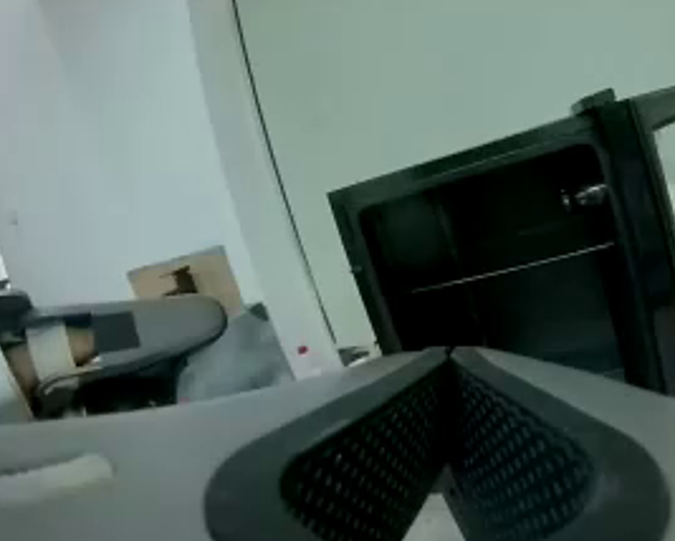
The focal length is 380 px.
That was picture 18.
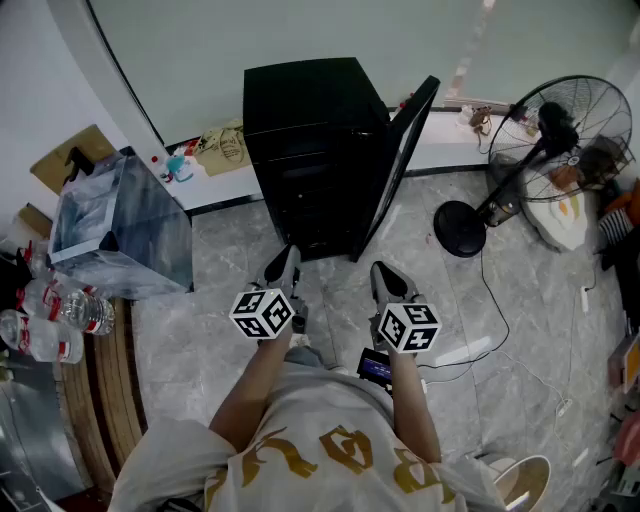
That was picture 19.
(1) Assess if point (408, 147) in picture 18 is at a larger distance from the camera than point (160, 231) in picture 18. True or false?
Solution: False.
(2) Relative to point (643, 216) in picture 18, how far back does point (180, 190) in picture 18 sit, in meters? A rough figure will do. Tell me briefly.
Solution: About 1.0 meters.
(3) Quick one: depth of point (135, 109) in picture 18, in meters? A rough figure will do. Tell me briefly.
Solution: Close to 1.3 meters.
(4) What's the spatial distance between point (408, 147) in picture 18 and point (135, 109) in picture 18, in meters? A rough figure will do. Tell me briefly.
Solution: Straight line: 1.0 meters.
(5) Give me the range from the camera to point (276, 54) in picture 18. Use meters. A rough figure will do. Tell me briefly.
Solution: Looks like 1.2 meters.
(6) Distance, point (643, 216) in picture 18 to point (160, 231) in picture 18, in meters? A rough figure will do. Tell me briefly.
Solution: Close to 1.4 meters.
